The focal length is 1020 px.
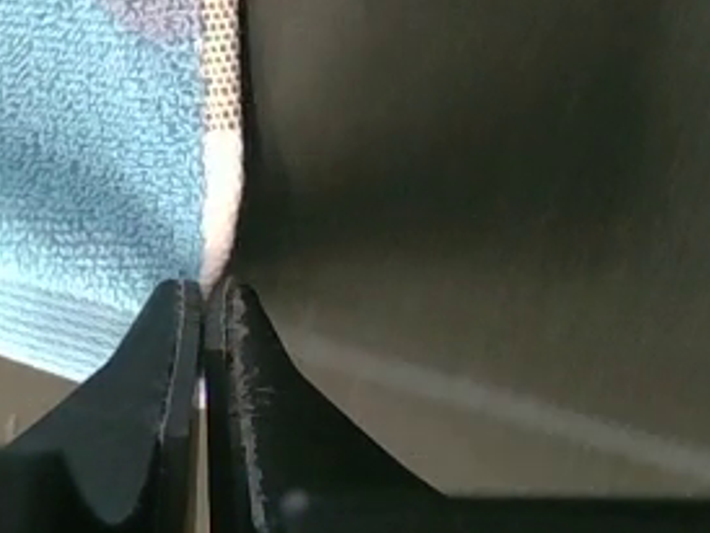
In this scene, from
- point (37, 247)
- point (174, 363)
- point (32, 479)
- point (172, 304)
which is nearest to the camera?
point (32, 479)

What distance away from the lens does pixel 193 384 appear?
10.5 centimetres

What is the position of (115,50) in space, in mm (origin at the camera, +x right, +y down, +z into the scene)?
(-34, -31, 141)

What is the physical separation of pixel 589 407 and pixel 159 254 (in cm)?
6.5

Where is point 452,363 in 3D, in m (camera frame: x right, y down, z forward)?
(0.014, 0.014, 0.154)

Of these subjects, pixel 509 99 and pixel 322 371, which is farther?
pixel 322 371

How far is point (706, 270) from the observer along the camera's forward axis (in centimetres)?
13.5

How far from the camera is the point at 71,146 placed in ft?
0.49

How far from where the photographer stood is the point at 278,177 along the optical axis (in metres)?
0.15

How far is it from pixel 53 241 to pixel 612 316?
0.271 ft

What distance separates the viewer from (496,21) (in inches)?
5.07

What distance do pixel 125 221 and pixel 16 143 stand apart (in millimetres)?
21

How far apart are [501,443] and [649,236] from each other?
0.04m

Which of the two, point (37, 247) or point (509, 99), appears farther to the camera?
point (37, 247)

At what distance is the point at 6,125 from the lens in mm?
151

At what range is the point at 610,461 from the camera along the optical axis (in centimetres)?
15.3

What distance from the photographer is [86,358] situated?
164 millimetres

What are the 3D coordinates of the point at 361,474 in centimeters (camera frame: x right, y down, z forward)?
(0.0, 1.7, 8.5)

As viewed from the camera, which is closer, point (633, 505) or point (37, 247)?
point (633, 505)

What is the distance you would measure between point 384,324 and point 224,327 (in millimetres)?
34

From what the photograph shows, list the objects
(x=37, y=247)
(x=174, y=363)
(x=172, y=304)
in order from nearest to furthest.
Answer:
(x=174, y=363) → (x=172, y=304) → (x=37, y=247)

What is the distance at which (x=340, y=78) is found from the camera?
139 millimetres

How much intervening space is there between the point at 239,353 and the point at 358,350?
0.153 feet
